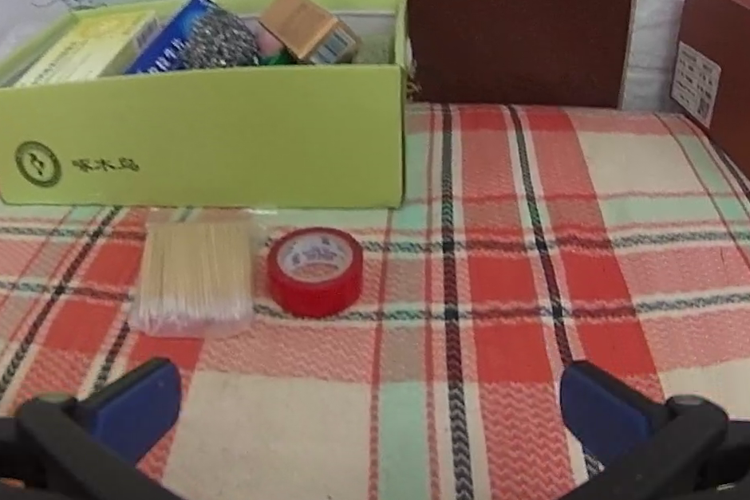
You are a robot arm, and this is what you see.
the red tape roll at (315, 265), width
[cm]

4.5 centimeters

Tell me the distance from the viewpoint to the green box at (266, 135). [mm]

315 millimeters

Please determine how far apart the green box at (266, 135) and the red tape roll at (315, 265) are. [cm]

8.0 centimeters

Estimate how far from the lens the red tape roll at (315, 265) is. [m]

0.283 meters

